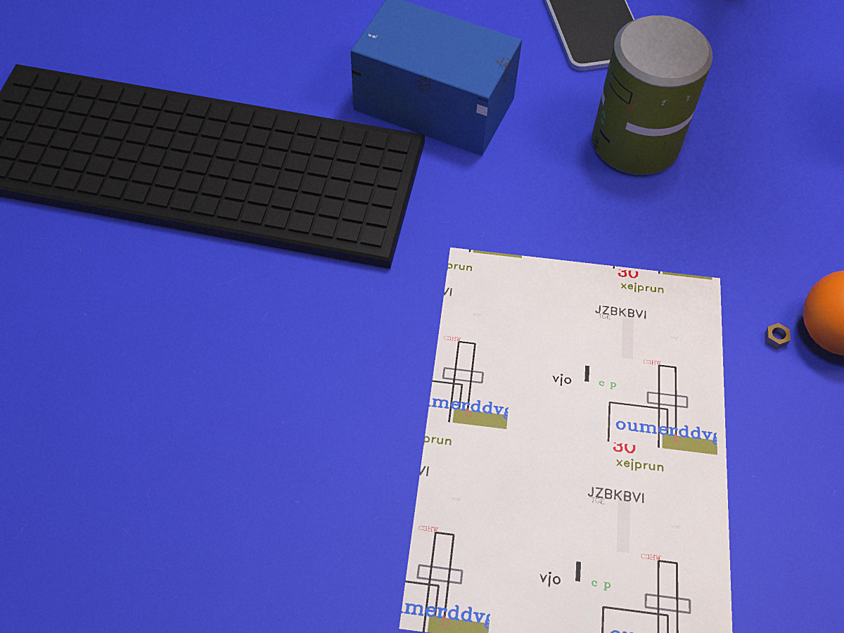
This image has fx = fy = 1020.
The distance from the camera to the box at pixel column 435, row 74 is eighty centimetres.
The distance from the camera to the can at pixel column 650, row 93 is seventy-six centimetres.
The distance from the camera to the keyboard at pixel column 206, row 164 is eighty-two centimetres.
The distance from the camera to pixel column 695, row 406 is seventy-three centimetres.
